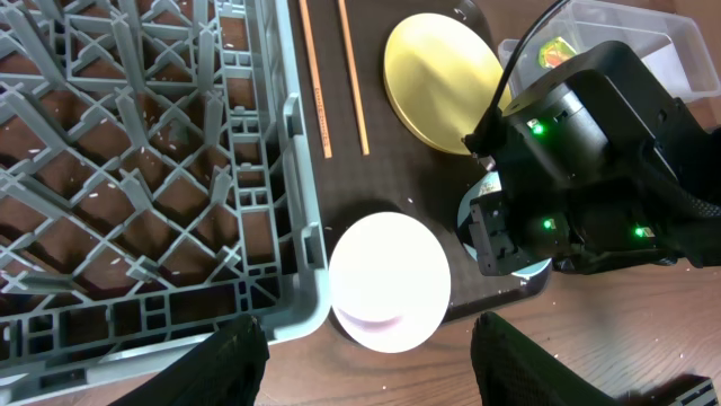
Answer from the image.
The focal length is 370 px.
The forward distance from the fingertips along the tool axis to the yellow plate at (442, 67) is 41.2cm.
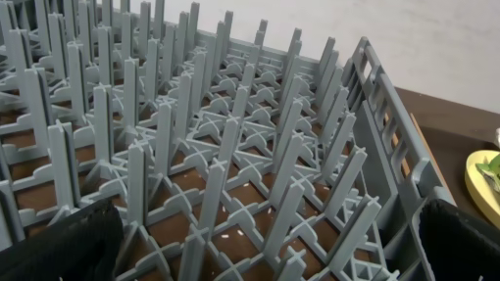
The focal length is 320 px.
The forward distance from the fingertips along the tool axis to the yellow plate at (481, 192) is 22.7cm.
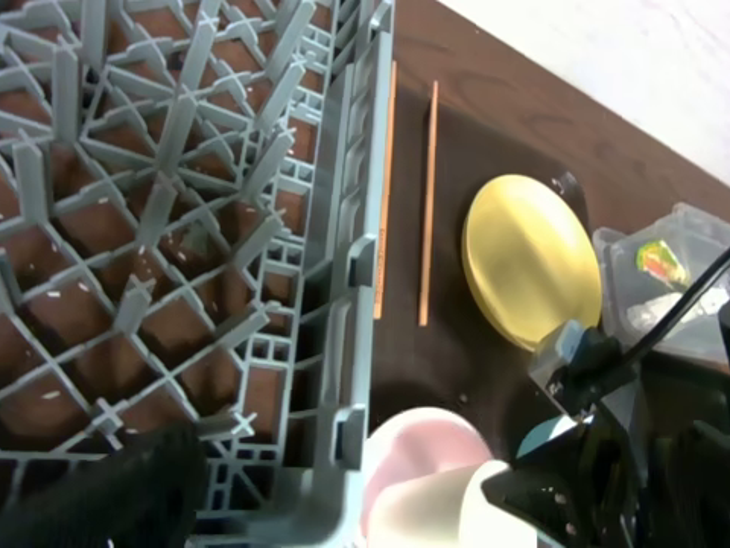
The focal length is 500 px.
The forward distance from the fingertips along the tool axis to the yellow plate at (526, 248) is 38.8cm.
